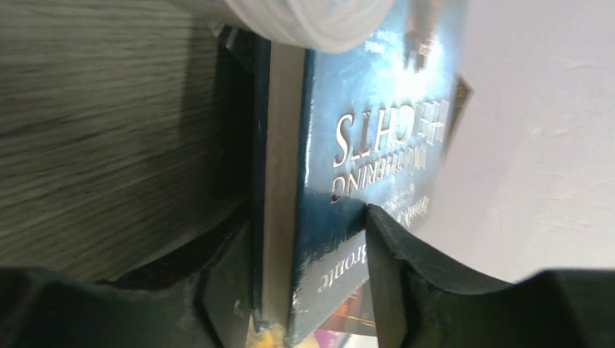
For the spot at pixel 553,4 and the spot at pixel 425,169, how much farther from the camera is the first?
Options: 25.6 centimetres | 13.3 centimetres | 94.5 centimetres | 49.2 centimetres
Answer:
13.3 centimetres
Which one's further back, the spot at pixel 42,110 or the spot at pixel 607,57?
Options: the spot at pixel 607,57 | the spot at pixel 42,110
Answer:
the spot at pixel 607,57
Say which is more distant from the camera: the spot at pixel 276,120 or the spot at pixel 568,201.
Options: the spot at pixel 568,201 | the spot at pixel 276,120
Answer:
the spot at pixel 568,201
